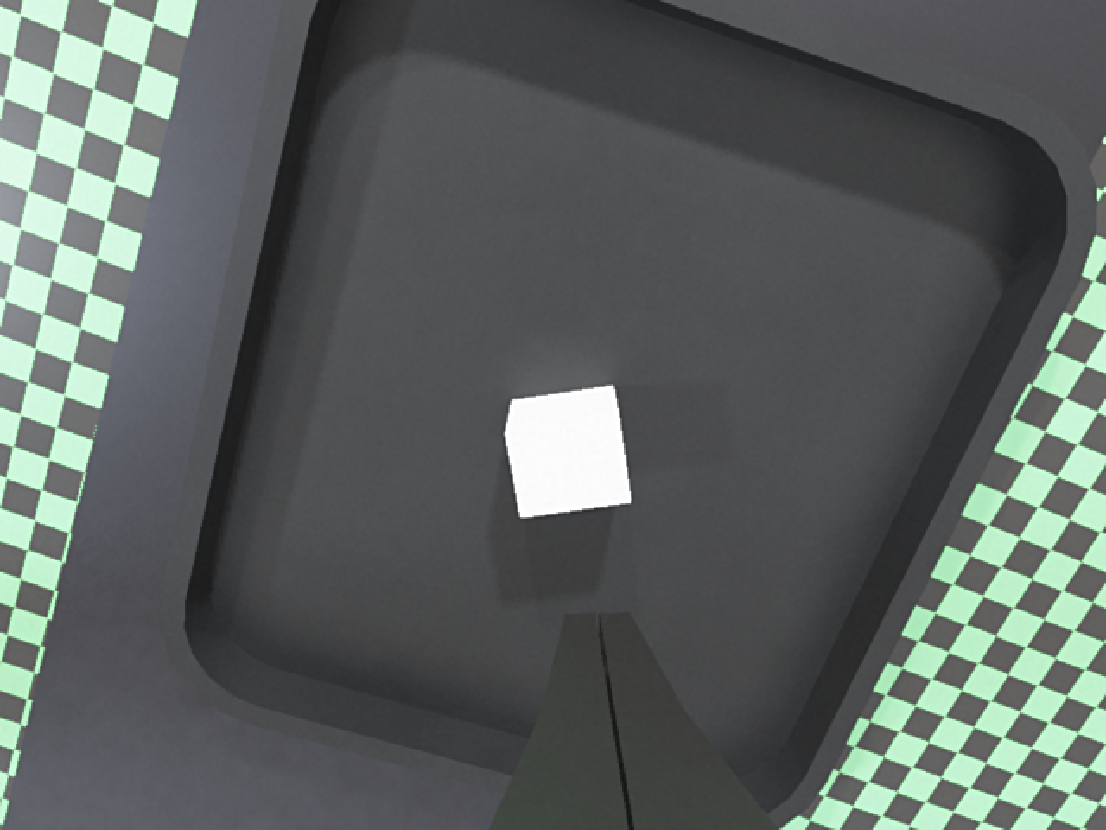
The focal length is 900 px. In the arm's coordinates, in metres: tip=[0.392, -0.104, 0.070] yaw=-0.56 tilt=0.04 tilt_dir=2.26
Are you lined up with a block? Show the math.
Block: at (567, 452)
Where the gripper would land: (582, 386)
Gap right in the image ≈ -0.004 m
Gap up in the image ≈ -0.010 m
Image right, in the arm's axes = (cos(yaw), sin(yaw)) = (cos(-0.56), sin(-0.56)) = (0.847, -0.531)
Image up, in the arm's axes = (-sin(yaw), cos(yaw)) = (0.531, 0.847)
Move = gap right × image right + gap up × image up = -0.004 × (0.847, -0.531) + (-0.010) × (0.531, 0.847) = (-0.009, -0.006) m
Goal = tip + move = (0.392, -0.104) + (-0.009, -0.006) = (0.383, -0.110) m
Length of the move = √((-0.009)² + (-0.006)²) = 0.011 m
Lined up (within 0.02 m)? 0.011 < 0.02, so yes
